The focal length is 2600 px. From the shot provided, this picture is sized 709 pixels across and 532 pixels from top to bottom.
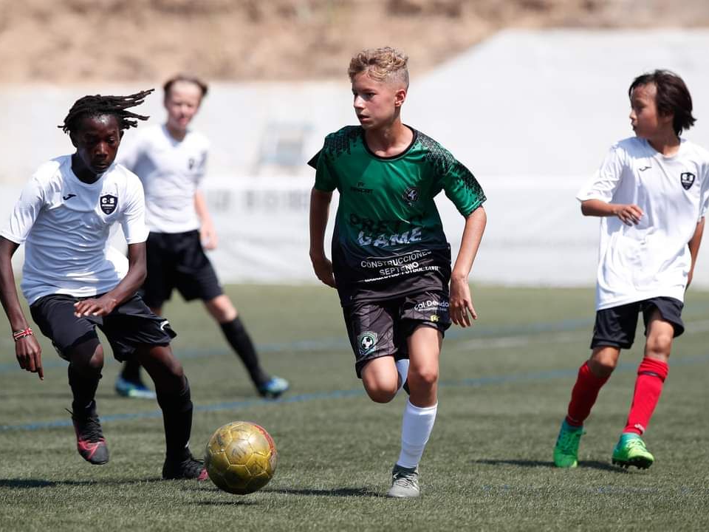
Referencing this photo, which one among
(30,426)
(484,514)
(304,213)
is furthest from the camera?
(304,213)

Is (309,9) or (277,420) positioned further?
(309,9)

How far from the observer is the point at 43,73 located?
218 ft

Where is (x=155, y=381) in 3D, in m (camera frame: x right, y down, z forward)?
(-0.91, 0.53, 11.91)

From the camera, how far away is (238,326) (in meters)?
19.1

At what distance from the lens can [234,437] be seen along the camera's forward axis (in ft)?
35.6

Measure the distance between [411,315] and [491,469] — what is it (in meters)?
1.80

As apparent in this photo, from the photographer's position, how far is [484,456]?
13666mm

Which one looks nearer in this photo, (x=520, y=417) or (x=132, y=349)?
(x=132, y=349)

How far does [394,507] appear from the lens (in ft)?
34.4

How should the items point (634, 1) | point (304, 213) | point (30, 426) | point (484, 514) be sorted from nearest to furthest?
point (484, 514), point (30, 426), point (304, 213), point (634, 1)

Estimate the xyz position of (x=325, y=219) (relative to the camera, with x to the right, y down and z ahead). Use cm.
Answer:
(-13, -21, 1155)

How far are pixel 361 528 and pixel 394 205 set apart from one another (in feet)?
6.79

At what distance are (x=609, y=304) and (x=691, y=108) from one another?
1.06 meters

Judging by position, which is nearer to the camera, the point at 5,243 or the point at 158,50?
the point at 5,243

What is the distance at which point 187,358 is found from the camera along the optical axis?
23.9 m

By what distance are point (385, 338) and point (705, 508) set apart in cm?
159

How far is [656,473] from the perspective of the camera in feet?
41.0

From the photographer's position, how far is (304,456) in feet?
44.4

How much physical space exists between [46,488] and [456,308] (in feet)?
6.64

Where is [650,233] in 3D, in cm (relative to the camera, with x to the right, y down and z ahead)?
(150, -17, 1320)

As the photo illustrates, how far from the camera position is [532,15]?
208ft

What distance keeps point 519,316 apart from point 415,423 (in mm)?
21612
